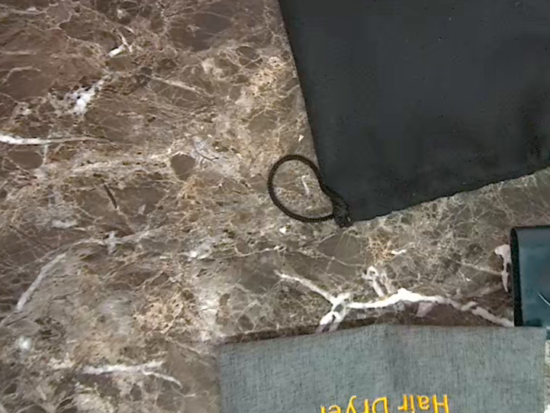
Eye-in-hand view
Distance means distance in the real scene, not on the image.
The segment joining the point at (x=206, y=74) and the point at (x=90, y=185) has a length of 10.2 cm.
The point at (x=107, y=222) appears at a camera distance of 38.2 cm.
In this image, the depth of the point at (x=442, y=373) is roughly 33.9 cm.
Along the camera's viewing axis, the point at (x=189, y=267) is 37.3 cm out.
